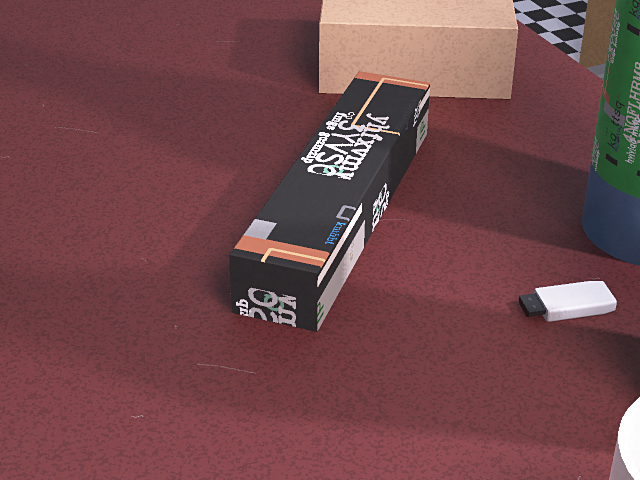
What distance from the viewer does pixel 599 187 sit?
0.643 metres

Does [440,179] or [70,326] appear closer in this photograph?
[70,326]

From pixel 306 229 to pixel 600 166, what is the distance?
159mm

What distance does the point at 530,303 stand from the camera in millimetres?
607

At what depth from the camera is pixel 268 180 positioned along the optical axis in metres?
0.710

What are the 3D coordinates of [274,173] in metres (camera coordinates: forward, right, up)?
(0.717, -0.026, 0.039)

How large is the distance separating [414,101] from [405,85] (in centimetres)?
2.0

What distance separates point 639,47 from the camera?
23.09 inches

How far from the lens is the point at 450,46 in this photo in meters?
0.773

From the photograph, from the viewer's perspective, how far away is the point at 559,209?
68.8 cm

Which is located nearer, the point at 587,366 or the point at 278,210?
the point at 587,366

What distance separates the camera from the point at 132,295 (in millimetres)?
620

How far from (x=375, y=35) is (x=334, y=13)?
31 mm

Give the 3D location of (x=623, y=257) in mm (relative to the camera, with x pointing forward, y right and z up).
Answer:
(647, 159, -9)

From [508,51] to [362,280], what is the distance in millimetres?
221

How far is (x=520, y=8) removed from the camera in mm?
2870

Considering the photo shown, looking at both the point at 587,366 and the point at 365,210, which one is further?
the point at 365,210
